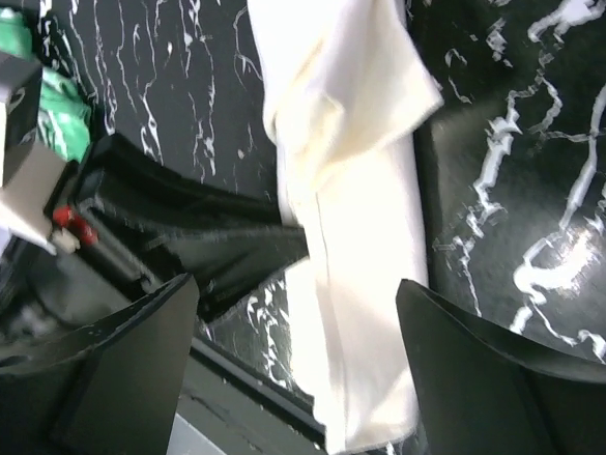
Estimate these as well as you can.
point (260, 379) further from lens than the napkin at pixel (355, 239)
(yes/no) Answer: yes
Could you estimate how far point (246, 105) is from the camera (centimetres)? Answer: 25.7 centimetres
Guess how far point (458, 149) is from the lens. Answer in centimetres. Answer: 18.9 centimetres
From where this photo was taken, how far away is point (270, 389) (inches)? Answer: 14.2 inches
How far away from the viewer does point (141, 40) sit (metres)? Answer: 0.295 metres
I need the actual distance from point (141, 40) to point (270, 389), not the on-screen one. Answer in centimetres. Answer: 30.3 centimetres
